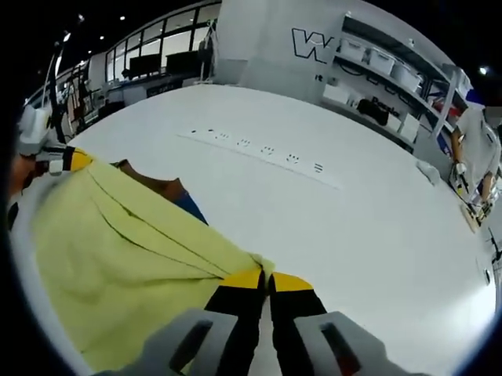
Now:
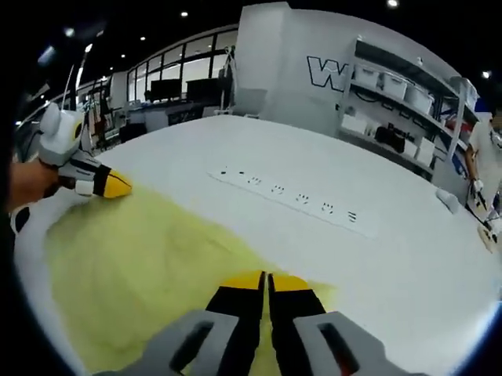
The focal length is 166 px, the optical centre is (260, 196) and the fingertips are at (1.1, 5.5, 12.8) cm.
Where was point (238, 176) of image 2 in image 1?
[207, 133]
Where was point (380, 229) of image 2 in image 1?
[349, 184]
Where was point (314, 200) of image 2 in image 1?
[280, 151]
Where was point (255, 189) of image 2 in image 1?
[222, 144]
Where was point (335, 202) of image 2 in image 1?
[302, 155]
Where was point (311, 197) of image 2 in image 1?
[277, 149]
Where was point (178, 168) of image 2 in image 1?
[152, 132]
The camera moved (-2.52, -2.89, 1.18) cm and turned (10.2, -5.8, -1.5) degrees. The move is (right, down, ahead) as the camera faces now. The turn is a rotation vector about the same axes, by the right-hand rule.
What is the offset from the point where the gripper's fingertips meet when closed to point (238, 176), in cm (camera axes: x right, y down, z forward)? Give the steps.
Match in image 1: (207, 133)
Lens distortion: too large to triangulate
Depth: about 28.6 cm
Right of the camera = (x - centre x) * depth / focal length = (238 - 260) * 28.6 / 166 = -3.8 cm
Down from the camera = (y - centre y) * depth / focal length = (176 - 196) * 28.6 / 166 = -3.4 cm
From the fingertips = (right, down, depth) - fingertips = (-3.8, -3.4, 28.6) - (1.1, 5.5, 12.8) = (-4.9, -8.9, 15.8) cm
Would closing now pinch that exact spot? no
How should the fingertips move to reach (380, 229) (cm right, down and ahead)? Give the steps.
Match in image 1: (349, 184)
Lens distortion: too large to triangulate
Depth: about 20.7 cm
Right of the camera: about 18.7 cm
Down from the camera: about 5.2 cm
From the fingertips = (right, down, depth) - fingertips = (18.7, 5.2, 20.7) - (1.1, 5.5, 12.8) = (17.6, -0.3, 7.9) cm
Would closing now pinch that exact spot? no
